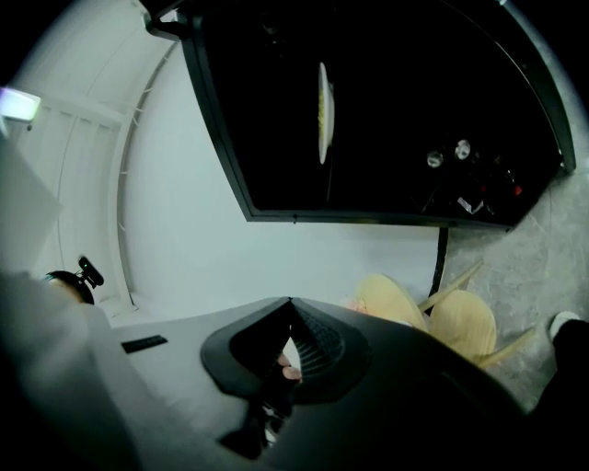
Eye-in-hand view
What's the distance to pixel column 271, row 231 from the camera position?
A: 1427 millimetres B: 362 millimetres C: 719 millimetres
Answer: C
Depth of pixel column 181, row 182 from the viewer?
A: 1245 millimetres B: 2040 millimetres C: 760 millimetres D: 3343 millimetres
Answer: C
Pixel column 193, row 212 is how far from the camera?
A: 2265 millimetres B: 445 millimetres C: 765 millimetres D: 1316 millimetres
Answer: C
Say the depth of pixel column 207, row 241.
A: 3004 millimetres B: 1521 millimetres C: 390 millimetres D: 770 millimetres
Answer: D
